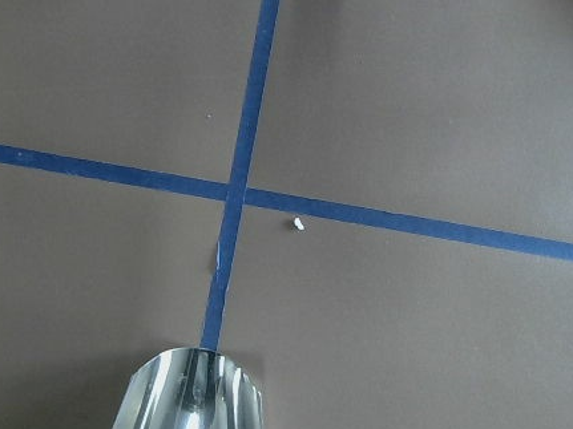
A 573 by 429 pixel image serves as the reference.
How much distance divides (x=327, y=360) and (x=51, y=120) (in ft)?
0.68

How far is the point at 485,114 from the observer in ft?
1.18

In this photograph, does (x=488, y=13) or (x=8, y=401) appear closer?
(x=8, y=401)

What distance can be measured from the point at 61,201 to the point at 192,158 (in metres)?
0.08

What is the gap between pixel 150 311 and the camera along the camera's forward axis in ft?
1.13

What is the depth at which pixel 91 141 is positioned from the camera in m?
0.34

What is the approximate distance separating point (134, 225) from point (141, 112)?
64 millimetres

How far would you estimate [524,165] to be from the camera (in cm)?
36.2

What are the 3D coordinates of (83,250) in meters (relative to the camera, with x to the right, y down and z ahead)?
(-0.114, 0.020, 0.340)

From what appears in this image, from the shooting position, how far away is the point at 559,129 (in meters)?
0.36

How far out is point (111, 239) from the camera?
342mm

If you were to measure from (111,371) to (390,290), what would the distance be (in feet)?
0.54

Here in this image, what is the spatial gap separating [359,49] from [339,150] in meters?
0.06

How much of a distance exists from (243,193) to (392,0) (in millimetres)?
141

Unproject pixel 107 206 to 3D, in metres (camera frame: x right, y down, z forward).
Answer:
(-0.101, -0.004, 0.341)

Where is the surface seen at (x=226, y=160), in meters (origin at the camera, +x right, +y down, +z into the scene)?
(-0.034, -0.031, 0.347)

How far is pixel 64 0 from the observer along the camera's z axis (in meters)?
0.34

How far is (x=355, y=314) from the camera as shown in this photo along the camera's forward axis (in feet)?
1.16

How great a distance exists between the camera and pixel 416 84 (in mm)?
356
